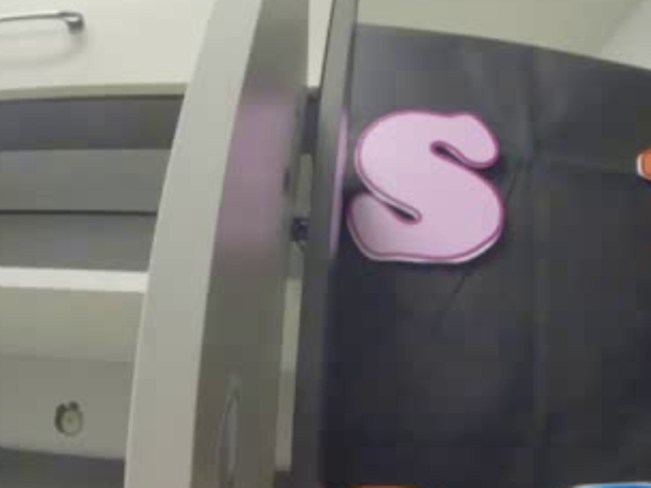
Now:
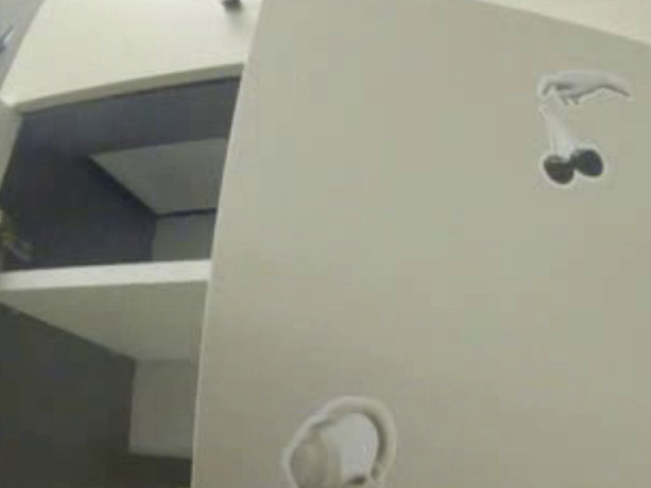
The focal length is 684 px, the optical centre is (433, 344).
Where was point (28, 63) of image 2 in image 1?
out of view
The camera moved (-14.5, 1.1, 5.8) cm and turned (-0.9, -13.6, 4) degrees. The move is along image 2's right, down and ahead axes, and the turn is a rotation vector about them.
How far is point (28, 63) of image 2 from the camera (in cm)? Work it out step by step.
In image 1: out of view, so can't triangulate
Estimated depth ≈ 43.7 cm
